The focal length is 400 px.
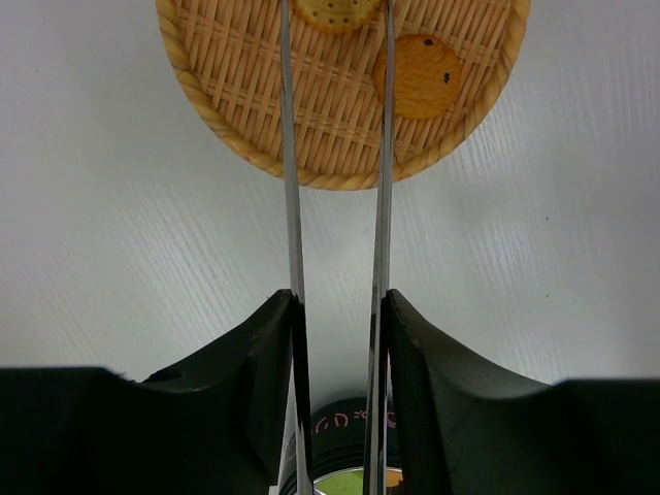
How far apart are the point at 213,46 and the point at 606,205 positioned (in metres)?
0.245

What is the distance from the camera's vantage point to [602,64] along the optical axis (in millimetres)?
220

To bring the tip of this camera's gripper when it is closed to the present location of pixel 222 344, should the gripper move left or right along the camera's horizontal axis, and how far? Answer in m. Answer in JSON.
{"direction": "left", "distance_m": 0.027}

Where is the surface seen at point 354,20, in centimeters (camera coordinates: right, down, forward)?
(0.9, -11.2, 19.6)

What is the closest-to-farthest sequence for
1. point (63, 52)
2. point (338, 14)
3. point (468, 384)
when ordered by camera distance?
point (468, 384), point (338, 14), point (63, 52)

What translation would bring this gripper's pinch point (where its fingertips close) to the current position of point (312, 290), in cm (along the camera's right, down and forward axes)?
(-1.6, 0.8, 11.5)

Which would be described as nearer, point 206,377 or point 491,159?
point 206,377

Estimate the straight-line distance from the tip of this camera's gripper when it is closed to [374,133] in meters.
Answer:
0.109

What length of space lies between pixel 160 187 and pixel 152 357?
0.123 meters

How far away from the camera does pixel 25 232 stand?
25.0 centimetres

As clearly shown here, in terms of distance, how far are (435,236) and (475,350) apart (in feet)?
0.298

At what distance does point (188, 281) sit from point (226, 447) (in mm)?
216

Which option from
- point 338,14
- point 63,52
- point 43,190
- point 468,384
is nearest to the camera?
point 468,384

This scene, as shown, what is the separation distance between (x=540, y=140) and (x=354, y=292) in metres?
0.145

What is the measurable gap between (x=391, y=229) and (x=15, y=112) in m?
0.227

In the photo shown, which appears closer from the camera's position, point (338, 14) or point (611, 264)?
point (338, 14)

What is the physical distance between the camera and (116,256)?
0.256 meters

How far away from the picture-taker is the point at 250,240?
0.253m

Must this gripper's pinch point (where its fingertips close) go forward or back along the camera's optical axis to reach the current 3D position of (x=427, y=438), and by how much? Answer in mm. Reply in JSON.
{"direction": "back", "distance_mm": 74}

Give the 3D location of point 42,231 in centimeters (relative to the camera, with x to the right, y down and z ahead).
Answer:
(-18.4, -1.1, 25.1)

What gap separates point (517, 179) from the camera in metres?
0.241

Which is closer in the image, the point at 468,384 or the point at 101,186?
the point at 468,384

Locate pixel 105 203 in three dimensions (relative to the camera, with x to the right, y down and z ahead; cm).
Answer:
(-14.0, -2.7, 24.4)

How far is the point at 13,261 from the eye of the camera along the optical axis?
0.257 meters

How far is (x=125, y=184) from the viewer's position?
0.241m

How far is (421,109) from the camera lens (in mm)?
209

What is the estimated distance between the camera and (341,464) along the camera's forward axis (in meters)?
0.235
